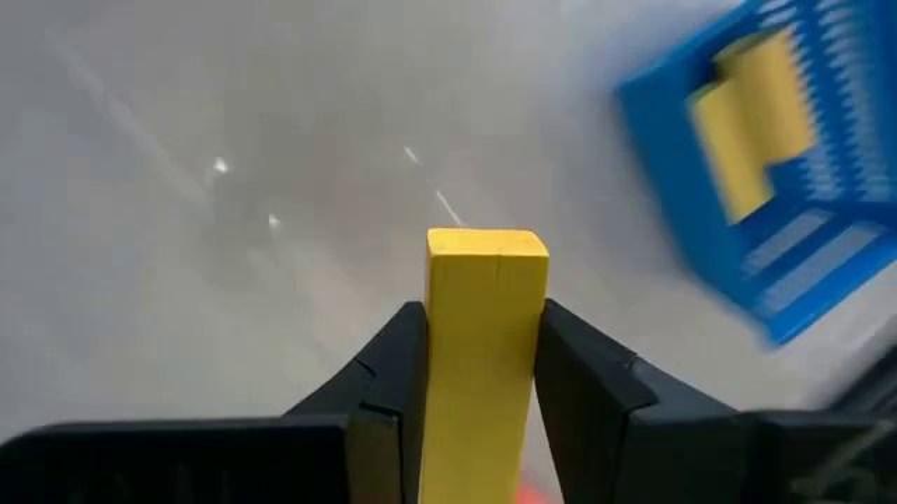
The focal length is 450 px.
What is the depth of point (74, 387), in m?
0.19
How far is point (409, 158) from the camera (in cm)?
21.0
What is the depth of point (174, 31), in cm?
17.6
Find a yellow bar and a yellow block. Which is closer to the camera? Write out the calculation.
Yellow bar: pixel (736, 167), depth ~ 22.3 cm
Yellow block: pixel (754, 63), depth ~ 20.0 cm
Compare the depths: 20.0 < 22.3
Closer to the camera: yellow block
